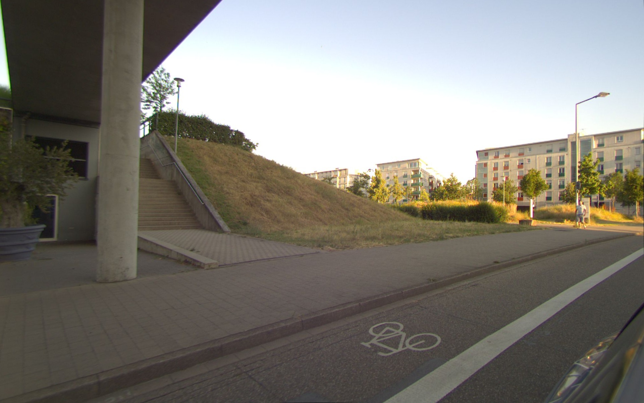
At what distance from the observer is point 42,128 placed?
1591cm

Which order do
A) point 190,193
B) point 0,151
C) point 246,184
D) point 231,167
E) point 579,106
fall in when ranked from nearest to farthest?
point 0,151 → point 190,193 → point 246,184 → point 231,167 → point 579,106

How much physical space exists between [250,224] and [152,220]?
4.03m

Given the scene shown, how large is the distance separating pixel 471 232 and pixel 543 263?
648 centimetres

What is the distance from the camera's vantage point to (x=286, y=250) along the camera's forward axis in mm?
8814

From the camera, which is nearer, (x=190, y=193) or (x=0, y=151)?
(x=0, y=151)

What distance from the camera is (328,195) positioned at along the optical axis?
23.0 meters

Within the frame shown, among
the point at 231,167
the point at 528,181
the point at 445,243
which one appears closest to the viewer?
the point at 445,243

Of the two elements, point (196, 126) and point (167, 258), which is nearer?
point (167, 258)

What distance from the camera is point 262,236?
1161 cm

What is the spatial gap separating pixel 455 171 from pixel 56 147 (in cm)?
6579

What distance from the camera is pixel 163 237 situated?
11198 millimetres

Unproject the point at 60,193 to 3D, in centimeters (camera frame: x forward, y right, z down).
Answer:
(823, -635, -9)

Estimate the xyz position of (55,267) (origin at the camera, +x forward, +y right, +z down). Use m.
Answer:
(7.02, -5.54, 1.42)

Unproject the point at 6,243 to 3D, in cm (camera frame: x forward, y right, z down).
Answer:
(763, -714, 102)

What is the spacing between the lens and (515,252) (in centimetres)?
945

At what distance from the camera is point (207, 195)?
615 inches

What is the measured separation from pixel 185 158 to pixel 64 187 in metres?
11.0

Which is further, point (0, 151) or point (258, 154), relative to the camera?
point (258, 154)

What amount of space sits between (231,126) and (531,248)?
20810mm

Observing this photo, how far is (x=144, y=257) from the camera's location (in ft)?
26.9

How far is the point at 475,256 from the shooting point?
844 cm

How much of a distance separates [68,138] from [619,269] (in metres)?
13.5
